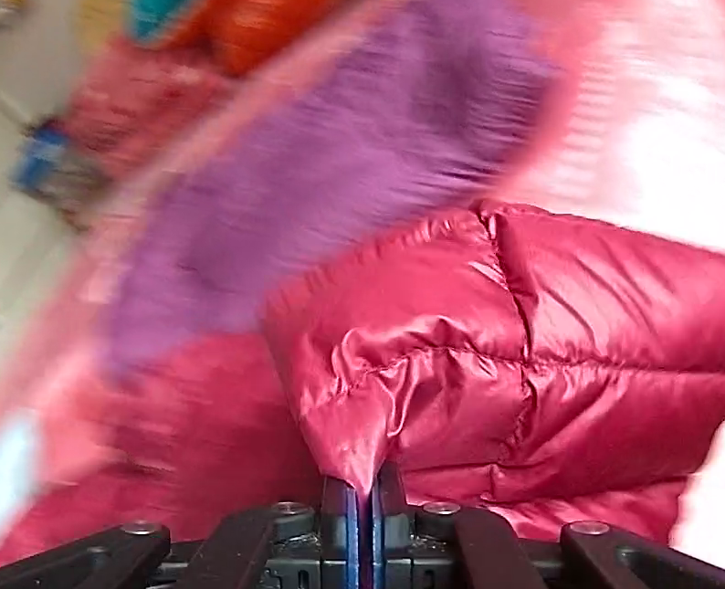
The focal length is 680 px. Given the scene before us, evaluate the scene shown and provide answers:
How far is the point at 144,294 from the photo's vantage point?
627 millimetres

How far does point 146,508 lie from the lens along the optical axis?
0.460 metres

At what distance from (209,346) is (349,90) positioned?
27.3 cm

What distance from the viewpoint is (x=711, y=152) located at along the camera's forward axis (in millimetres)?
412

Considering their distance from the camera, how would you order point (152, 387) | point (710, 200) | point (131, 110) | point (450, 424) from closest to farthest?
point (450, 424) < point (710, 200) < point (152, 387) < point (131, 110)

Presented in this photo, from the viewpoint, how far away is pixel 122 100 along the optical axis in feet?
5.430

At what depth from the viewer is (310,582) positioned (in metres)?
0.100

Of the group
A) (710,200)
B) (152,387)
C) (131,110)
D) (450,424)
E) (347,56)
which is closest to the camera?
(450,424)

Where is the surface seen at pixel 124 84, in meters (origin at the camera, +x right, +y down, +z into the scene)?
(-0.611, -0.545, 1.623)

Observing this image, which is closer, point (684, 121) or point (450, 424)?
point (450, 424)

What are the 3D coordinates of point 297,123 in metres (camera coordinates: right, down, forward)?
(-0.062, -0.163, 0.632)

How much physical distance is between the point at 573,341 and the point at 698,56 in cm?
45.6

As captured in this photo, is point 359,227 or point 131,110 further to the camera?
point 131,110

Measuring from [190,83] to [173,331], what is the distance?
1126mm

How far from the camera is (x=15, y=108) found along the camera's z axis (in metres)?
2.600

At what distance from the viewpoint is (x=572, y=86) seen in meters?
0.500

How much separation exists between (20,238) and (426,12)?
246.8 cm

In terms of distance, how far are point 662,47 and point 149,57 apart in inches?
52.68

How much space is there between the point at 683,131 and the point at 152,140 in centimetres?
156.0

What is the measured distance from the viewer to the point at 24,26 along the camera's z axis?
2.233 m

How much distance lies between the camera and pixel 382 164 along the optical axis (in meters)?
0.512

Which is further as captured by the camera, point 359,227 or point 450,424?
point 359,227

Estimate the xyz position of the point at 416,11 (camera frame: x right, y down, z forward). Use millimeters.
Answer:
(53, -280, 632)
